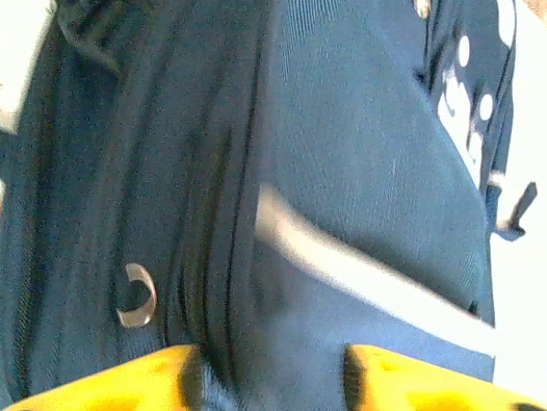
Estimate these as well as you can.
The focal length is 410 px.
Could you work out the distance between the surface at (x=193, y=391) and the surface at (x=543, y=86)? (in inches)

25.7 in

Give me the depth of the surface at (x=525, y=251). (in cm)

54.1 cm

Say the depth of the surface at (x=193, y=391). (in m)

0.085 m

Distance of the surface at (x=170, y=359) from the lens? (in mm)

80 mm

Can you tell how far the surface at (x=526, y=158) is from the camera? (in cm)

54.1 cm

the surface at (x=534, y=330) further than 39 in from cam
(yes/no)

no

